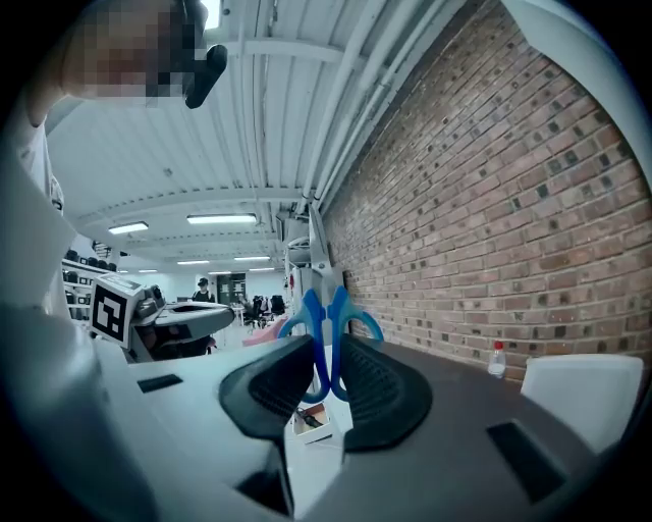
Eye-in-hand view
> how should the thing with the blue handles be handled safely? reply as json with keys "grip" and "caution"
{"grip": "hold it by the blue handles", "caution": "keep the blades pointed away from people"}
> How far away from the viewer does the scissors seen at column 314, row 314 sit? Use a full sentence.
Along the camera's viewing axis, the scissors seen at column 314, row 314 is 0.11 meters out.
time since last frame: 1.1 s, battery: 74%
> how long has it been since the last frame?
it's been 1.1 s since the last frame.
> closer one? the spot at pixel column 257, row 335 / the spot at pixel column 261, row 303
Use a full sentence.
Of the spot at pixel column 257, row 335 and the spot at pixel column 261, row 303, the lower depth value goes to the spot at pixel column 257, row 335.
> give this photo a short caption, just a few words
gripper view in a brick-walled workshop
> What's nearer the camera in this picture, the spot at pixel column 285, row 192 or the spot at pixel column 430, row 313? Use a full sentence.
Weighing the spot at pixel column 285, row 192 against the spot at pixel column 430, row 313 for camera distance, the nearer is the spot at pixel column 430, row 313.
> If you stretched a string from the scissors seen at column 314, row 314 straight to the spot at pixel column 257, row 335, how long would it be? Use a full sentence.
Going straight from the scissors seen at column 314, row 314 to the spot at pixel column 257, row 335 covers 2.50 meters.
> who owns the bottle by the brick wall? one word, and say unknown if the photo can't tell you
unknown
